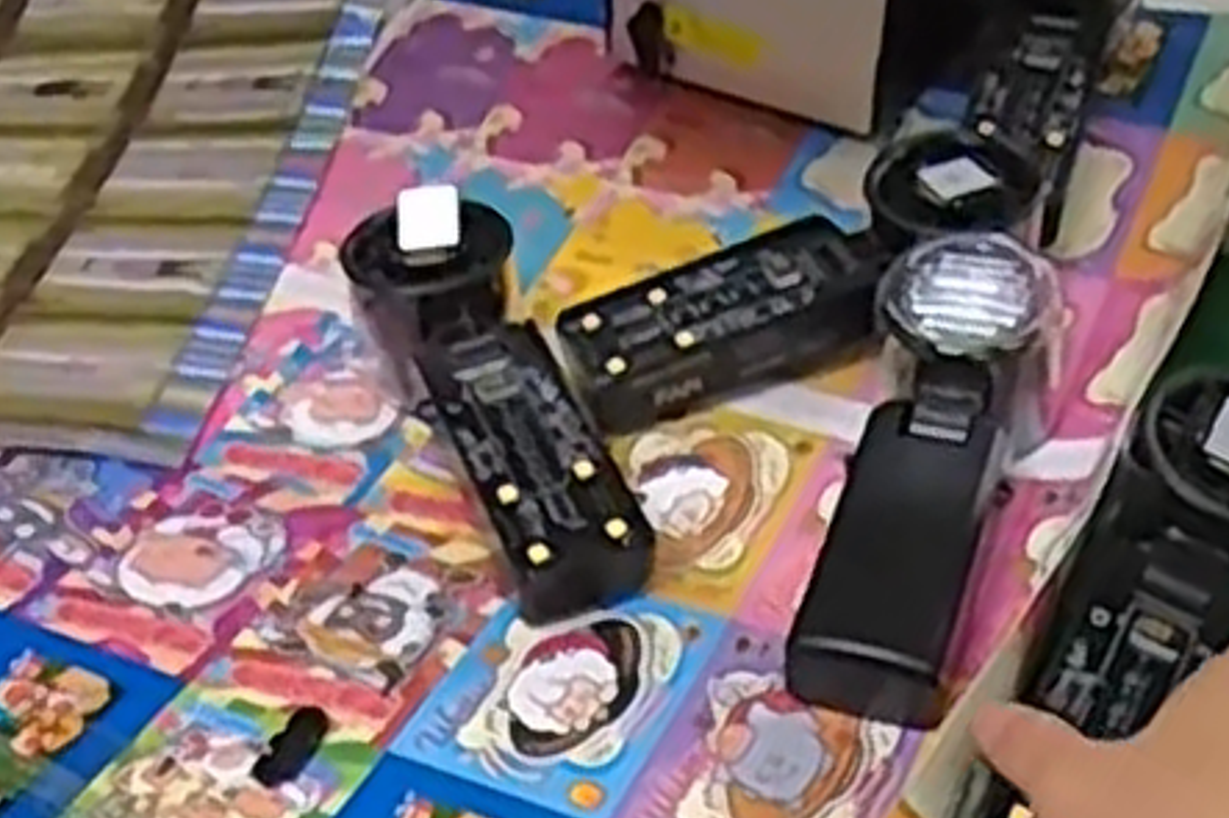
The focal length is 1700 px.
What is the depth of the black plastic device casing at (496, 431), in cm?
53.5
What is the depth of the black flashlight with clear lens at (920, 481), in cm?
50.5
